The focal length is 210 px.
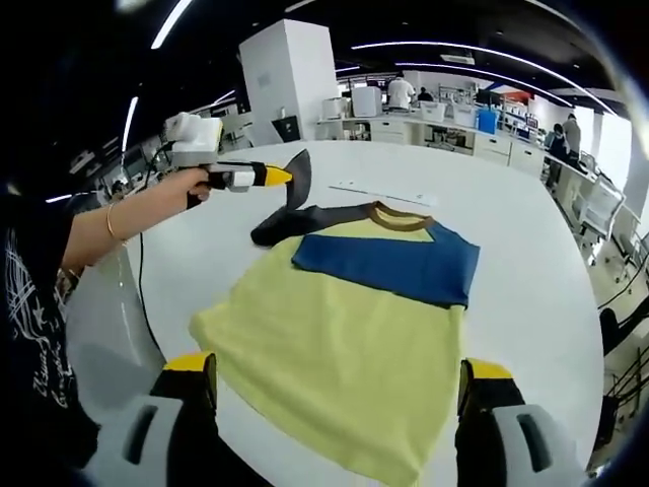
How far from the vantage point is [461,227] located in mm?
383

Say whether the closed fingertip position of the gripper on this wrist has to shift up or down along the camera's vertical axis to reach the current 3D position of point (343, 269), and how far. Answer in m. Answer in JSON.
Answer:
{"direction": "up", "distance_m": 0.040}

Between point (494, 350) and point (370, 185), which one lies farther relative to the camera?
point (370, 185)

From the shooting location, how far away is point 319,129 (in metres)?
2.557

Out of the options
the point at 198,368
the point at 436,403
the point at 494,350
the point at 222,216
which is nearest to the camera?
the point at 198,368

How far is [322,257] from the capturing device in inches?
14.21

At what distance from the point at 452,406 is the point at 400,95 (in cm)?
448.9

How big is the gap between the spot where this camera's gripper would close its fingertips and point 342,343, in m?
0.125

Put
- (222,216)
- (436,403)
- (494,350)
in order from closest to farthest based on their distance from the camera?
(436,403), (494,350), (222,216)

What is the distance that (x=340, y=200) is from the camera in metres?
0.519

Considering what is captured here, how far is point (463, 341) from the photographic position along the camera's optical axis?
216mm

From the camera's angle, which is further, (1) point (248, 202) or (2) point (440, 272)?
(1) point (248, 202)

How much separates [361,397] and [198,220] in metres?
0.666

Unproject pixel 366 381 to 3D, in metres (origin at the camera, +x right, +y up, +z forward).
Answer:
(0.034, -0.134, 0.204)

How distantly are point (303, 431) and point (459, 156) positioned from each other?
3.408 ft

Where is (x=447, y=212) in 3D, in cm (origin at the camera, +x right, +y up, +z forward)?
(25.6, 10.6, 42.9)

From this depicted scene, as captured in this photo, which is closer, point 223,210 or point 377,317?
point 377,317

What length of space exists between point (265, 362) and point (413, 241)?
30.5 centimetres

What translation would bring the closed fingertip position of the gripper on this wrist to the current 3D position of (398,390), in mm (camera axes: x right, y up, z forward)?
(56, -84, 63)

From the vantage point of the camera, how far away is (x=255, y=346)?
25.0cm

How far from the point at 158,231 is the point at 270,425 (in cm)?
78.3

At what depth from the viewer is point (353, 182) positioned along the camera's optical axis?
600mm

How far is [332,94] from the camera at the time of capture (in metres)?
2.501

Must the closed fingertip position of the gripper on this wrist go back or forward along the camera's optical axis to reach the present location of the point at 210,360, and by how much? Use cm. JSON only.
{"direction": "back", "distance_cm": 3.9}

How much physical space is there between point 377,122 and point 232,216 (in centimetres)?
209.7

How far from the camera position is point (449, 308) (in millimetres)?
253

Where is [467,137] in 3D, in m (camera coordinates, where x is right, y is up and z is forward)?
(2.651, 2.433, 3.137)
